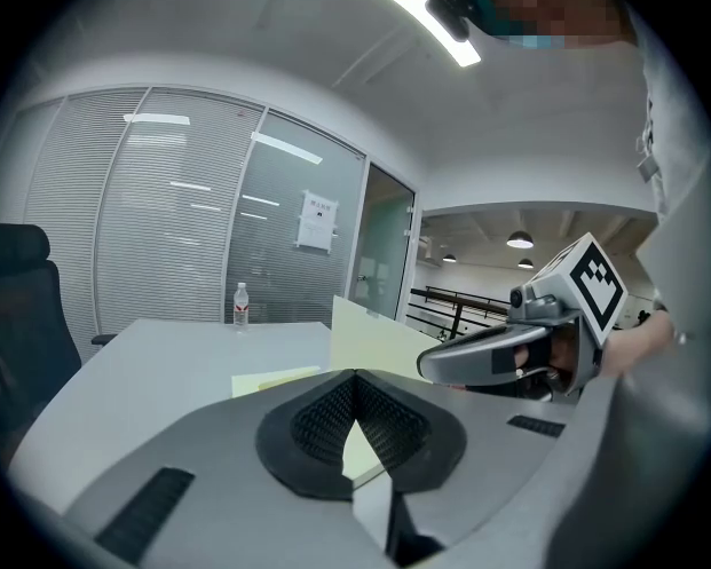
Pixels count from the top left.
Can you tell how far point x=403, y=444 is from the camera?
I'd estimate 0.059 m.
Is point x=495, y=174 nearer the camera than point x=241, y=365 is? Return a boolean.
False
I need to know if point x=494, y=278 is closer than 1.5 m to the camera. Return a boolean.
False
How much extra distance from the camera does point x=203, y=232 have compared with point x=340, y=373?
Around 0.878 m deeper.
